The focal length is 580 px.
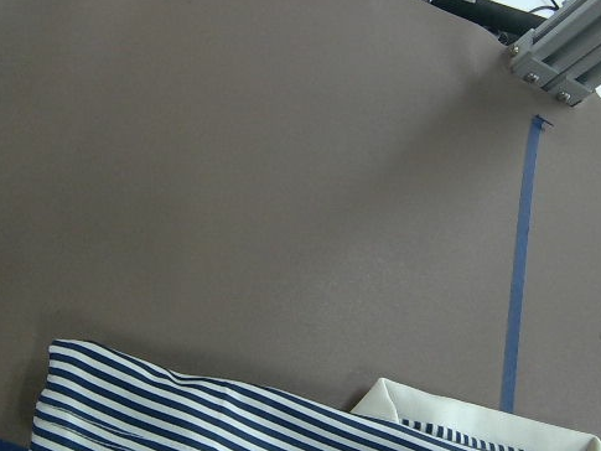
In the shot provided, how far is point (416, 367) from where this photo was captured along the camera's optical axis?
0.346m

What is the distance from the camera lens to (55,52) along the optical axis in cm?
32.7

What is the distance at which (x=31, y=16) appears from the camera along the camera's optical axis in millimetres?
329

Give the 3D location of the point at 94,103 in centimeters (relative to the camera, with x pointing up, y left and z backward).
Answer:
(7.0, 11.8, -32.5)

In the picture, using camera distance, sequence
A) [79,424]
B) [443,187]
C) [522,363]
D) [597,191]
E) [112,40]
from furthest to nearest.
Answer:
[597,191] → [443,187] → [522,363] → [112,40] → [79,424]

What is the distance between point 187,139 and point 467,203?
0.652ft

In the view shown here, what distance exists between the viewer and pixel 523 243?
1.361 ft

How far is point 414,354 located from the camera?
0.348m

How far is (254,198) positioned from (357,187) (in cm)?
7.3

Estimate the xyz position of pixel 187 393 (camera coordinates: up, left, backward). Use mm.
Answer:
(-82, 55, -279)

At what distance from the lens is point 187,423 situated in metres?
0.275

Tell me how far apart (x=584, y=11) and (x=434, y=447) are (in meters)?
0.320

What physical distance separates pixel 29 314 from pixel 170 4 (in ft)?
0.712

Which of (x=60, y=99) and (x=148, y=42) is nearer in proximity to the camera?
(x=60, y=99)

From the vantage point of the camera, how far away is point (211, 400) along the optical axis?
0.283 m

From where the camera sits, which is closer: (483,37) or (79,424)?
(79,424)

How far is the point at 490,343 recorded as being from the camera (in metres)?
0.372

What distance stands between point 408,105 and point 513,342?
0.177 m

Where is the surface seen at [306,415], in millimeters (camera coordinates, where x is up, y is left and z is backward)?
(-98, -3, -300)

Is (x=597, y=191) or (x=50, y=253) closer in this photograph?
(x=50, y=253)

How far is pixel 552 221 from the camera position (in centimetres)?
43.4

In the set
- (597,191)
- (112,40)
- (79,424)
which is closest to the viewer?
(79,424)

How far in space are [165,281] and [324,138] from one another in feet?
0.477
